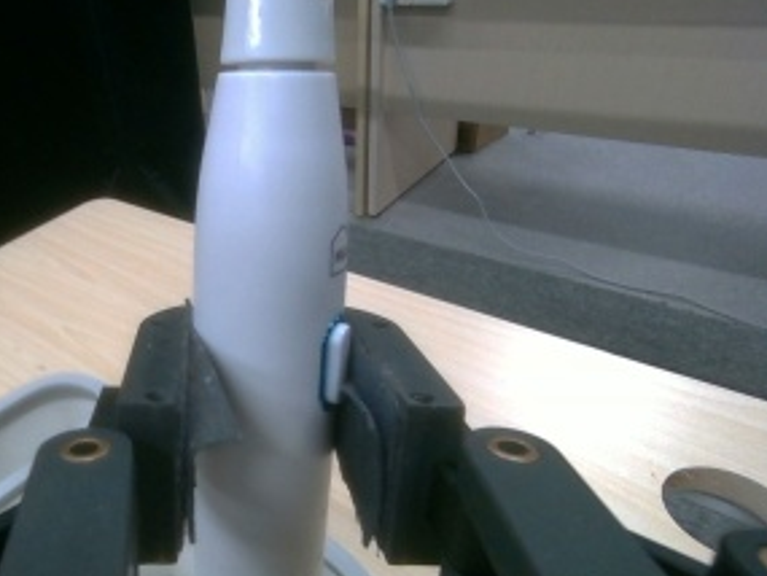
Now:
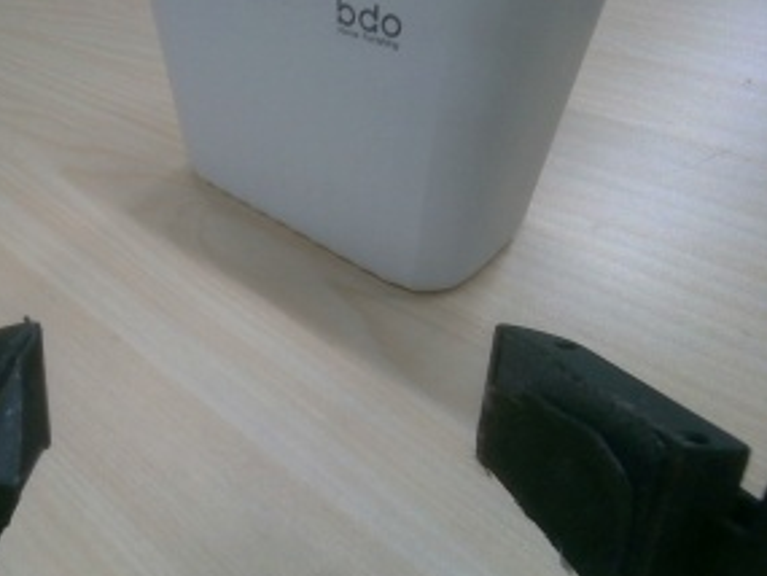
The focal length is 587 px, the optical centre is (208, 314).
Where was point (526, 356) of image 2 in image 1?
on the gripper
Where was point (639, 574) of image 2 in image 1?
on the gripper
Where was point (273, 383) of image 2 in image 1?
out of view
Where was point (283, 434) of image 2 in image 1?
out of view
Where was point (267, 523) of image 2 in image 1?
out of view
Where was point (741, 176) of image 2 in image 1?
out of view
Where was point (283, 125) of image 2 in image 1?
out of view
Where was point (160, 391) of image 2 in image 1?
out of view
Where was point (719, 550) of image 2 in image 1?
on the gripper
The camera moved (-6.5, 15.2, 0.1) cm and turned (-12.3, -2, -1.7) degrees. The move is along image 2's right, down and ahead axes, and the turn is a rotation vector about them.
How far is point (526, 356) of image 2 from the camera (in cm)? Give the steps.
In image 1: it moves with the camera, so can't triangulate
Depth ≈ 8.7 cm
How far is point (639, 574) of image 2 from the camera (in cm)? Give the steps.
In image 1: it moves with the camera, so can't triangulate
Depth ≈ 6.8 cm
